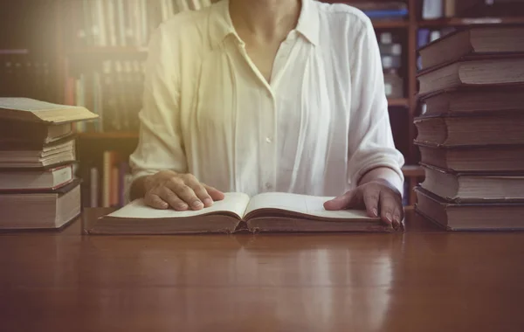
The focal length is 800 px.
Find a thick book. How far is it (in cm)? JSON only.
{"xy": [240, 216], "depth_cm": 117.1}
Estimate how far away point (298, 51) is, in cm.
166.6
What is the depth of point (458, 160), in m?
1.182
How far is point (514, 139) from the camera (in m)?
1.169
